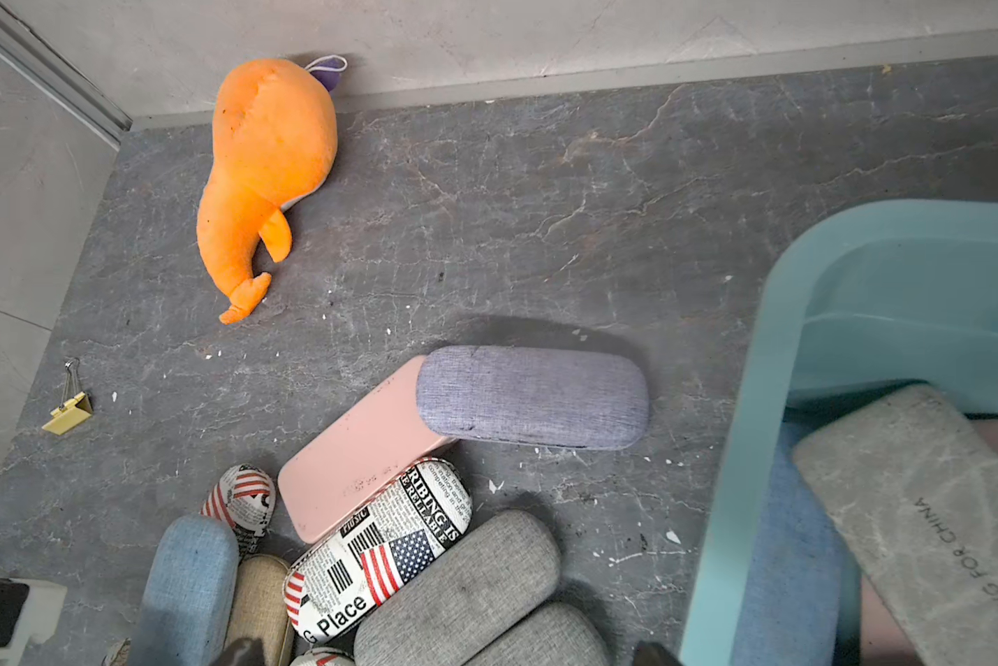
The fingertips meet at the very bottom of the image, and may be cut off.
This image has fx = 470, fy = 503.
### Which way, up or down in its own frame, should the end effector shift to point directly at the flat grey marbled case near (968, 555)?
Down

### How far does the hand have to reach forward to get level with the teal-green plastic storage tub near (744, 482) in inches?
Approximately 2.5 in

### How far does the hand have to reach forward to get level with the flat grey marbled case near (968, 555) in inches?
Approximately 3.4 in

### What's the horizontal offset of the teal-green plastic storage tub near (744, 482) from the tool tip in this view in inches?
Right 3.7 in

